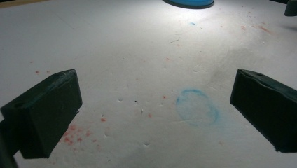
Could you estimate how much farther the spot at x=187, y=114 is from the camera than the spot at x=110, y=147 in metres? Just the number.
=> 0.029
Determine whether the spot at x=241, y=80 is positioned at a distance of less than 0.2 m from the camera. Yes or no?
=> yes
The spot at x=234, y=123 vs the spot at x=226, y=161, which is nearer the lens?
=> spot at x=226, y=161
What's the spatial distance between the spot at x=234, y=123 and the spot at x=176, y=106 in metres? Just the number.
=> 0.061
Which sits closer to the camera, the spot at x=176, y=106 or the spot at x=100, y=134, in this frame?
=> spot at x=100, y=134
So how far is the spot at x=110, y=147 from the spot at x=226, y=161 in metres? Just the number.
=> 0.101
